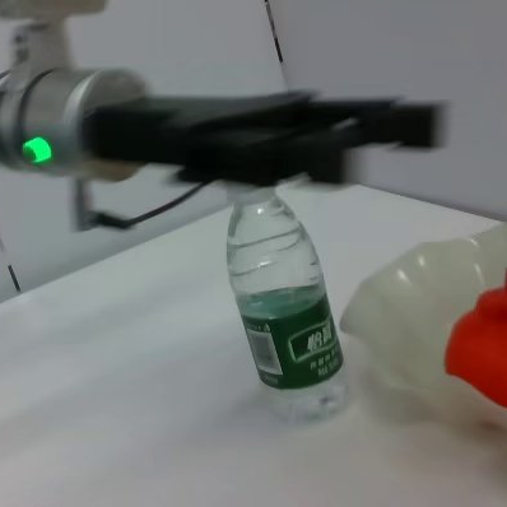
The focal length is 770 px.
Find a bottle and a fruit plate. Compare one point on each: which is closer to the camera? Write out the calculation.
Bottle: pixel (274, 265), depth ≈ 48.7 cm
Fruit plate: pixel (404, 310), depth ≈ 55.4 cm
Depths: 48.7 < 55.4
Answer: bottle
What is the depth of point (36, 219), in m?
0.927
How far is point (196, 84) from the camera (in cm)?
94.9
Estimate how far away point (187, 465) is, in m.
0.513
